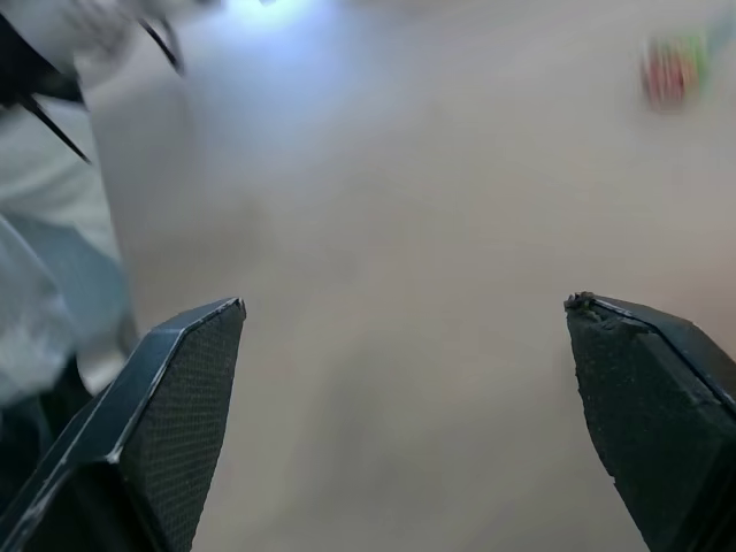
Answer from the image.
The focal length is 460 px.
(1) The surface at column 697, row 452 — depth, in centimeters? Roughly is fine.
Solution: 6
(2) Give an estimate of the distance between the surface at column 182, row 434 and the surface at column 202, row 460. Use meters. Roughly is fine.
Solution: 0.01
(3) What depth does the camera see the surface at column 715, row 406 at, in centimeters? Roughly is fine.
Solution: 6
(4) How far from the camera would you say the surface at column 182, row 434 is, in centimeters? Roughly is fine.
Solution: 7
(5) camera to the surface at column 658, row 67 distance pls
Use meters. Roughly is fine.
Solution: 0.19
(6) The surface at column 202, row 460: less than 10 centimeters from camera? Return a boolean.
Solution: True
